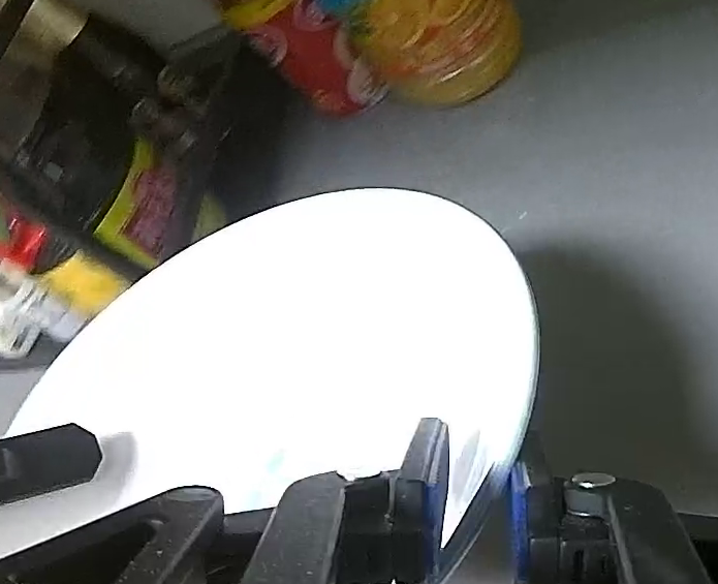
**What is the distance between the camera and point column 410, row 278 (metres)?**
around 0.186 metres

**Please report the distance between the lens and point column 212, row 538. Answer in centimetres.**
around 8.7 centimetres

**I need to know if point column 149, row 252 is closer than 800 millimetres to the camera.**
yep

